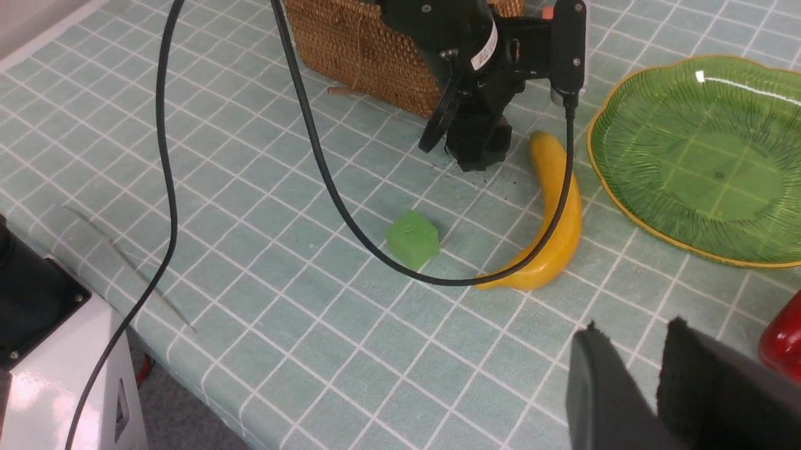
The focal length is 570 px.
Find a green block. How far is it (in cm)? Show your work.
Pixel: (413, 238)
Edge pixels: (394, 221), (431, 258)
Apparent span = sqrt((431 - 394)^2 + (258 - 221)^2) = 52 px
Actual span ≈ 4.7 cm
Distance = focal length * actual span / apparent span = 570 * 4.7 / 52 = 51.5 cm
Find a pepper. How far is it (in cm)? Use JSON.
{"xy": [780, 341], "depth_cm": 40.4}
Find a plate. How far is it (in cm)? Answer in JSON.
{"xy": [693, 135], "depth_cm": 57.5}
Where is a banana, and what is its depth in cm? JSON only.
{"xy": [543, 269], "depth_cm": 47.9}
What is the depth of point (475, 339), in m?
0.480
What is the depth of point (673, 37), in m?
0.664
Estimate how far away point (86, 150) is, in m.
0.677
